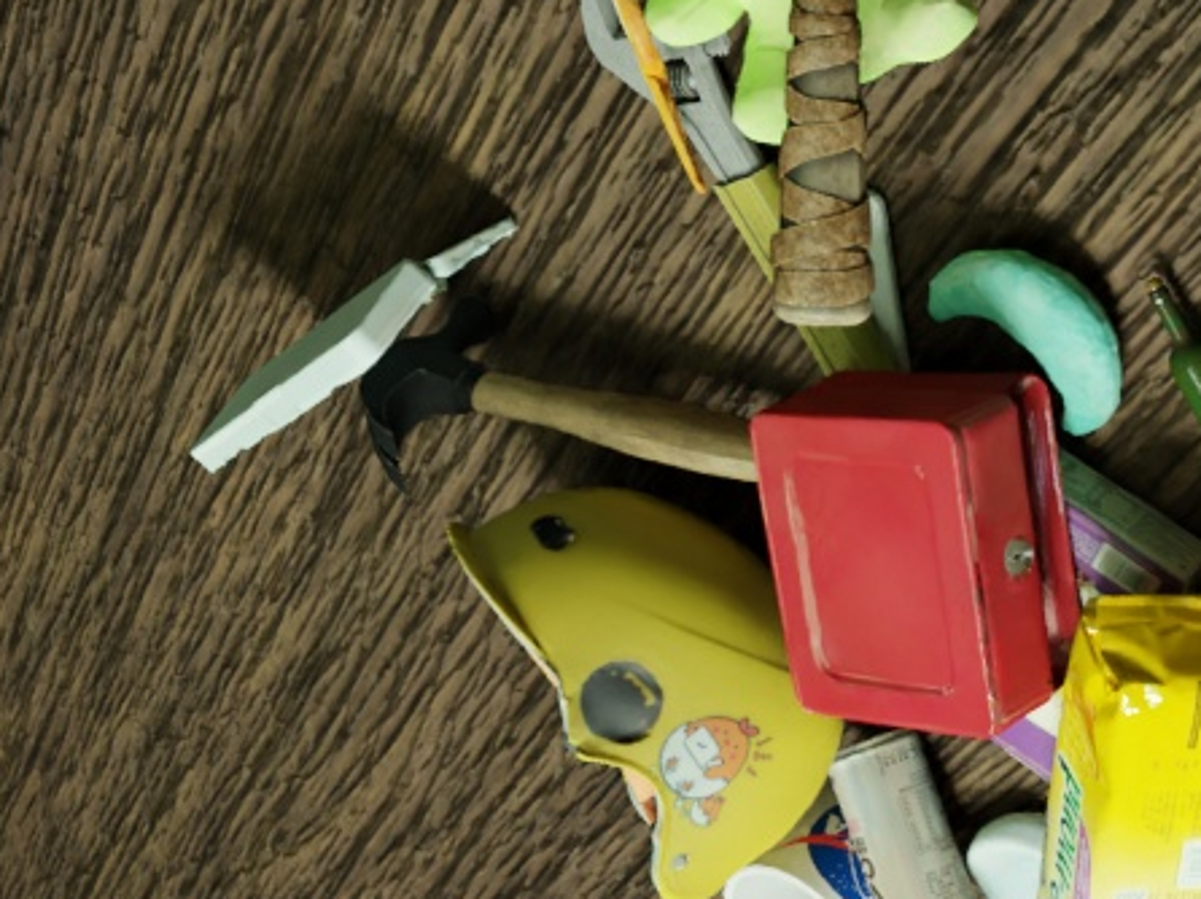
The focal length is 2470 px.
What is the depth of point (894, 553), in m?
1.098
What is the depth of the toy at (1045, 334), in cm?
113.2
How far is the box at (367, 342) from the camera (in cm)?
133.1
